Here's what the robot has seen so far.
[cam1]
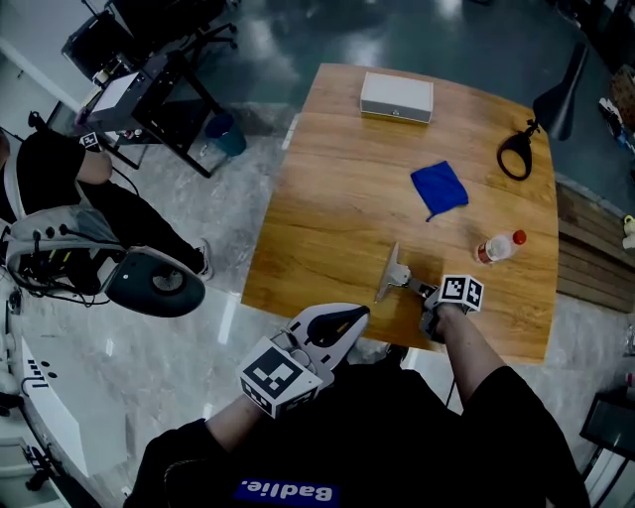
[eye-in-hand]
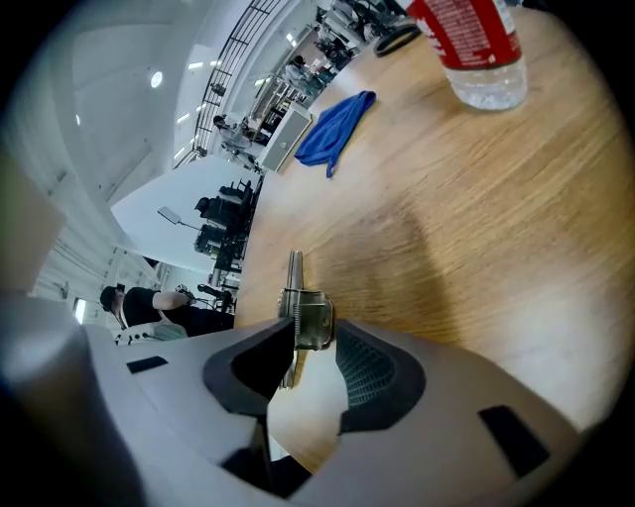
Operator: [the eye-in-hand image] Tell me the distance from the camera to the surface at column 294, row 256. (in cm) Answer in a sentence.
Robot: The depth of the surface at column 294, row 256 is 21.5 cm.
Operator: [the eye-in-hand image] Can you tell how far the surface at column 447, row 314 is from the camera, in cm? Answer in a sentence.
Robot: Along the camera's viewing axis, the surface at column 447, row 314 is 6.8 cm out.
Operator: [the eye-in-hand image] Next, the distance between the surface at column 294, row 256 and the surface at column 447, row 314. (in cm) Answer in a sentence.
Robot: A string stretched from the surface at column 294, row 256 to the surface at column 447, row 314 would measure 18.5 cm.
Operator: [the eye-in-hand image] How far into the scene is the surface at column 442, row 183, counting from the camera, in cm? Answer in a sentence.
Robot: Measured from the camera, the surface at column 442, row 183 is 8.5 cm away.
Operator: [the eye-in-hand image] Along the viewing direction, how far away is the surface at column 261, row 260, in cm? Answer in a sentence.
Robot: The distance between the lens and the surface at column 261, row 260 is 39.0 cm.
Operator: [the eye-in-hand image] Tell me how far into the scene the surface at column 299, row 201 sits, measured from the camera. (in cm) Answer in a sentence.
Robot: The picture puts the surface at column 299, row 201 at a depth of 28.2 cm.
